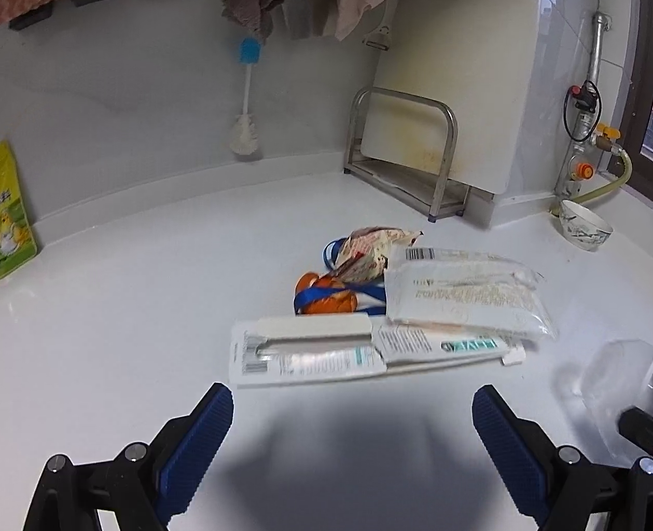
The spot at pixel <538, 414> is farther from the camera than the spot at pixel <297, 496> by forty-four millimetres.
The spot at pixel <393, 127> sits four hundred sixty-one millimetres from the camera.
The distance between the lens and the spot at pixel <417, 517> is one hundred twenty-nine millimetres.
